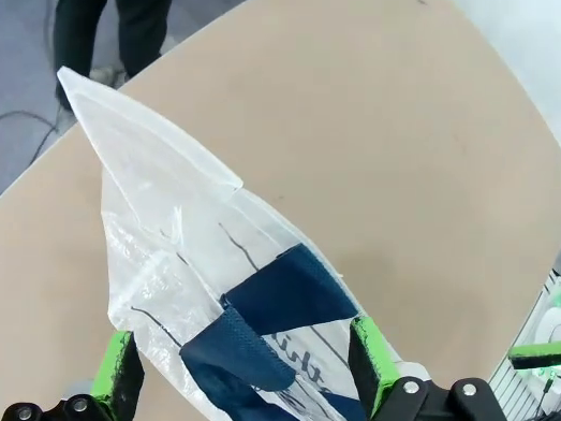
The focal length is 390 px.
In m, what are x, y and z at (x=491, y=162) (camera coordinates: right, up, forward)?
(0.305, 0.071, 0.502)

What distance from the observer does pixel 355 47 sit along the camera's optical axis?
462 mm

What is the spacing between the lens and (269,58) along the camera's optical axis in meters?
0.43

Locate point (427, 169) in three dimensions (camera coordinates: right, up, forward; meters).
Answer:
(0.185, 0.053, 0.465)

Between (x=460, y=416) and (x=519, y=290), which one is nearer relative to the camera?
(x=460, y=416)

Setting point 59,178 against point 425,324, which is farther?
point 425,324

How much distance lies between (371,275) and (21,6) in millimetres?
1648

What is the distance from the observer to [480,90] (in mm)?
518

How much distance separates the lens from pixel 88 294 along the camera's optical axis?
1.119ft

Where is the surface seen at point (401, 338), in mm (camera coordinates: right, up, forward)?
(143, -148, 423)

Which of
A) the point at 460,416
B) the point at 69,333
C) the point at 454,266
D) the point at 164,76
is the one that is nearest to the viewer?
the point at 460,416

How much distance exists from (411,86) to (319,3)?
0.16 m

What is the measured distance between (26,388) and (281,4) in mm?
529

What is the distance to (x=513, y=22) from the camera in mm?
1005

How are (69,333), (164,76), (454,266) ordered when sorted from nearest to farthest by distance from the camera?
1. (69,333)
2. (164,76)
3. (454,266)

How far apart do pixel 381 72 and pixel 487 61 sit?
0.741 feet

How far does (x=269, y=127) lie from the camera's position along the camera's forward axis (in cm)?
41.5

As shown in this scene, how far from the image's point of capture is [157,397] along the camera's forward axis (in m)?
0.34

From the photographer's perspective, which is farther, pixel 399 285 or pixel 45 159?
pixel 399 285

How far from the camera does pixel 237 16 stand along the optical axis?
1.394 feet

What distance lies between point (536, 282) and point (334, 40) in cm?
46.2

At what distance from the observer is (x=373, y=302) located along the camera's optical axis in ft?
1.37

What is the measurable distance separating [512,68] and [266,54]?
1118 mm
